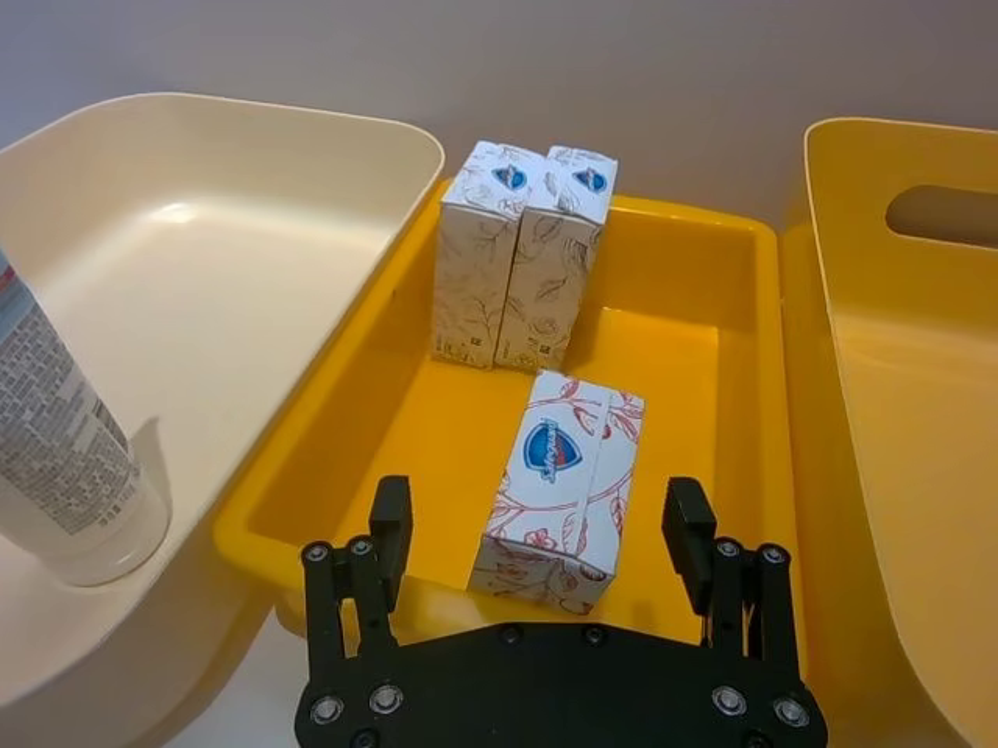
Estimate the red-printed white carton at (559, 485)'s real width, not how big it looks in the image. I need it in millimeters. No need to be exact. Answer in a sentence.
It's about 34 mm across.
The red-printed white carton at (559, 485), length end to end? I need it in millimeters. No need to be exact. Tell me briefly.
65 mm or so.
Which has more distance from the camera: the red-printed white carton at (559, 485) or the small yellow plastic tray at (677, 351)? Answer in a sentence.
The small yellow plastic tray, it's more distant.
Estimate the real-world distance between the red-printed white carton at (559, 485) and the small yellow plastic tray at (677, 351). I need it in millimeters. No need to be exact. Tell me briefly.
Looks like 206 mm.
